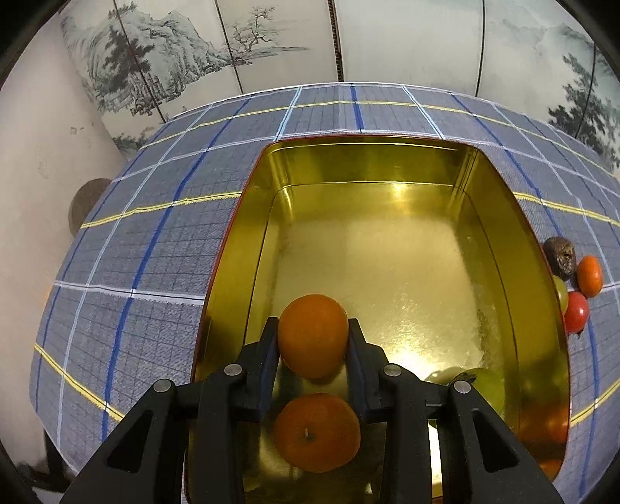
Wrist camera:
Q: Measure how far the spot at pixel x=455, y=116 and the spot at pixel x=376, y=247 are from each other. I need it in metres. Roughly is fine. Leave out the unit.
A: 0.31
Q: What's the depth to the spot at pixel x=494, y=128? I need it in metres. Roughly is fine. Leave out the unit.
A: 0.25
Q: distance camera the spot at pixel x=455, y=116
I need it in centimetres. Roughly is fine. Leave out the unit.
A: 27
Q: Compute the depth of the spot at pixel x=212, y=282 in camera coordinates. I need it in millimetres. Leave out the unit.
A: 103
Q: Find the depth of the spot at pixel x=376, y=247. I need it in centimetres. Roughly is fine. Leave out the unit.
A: 16
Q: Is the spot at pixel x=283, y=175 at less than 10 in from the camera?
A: yes
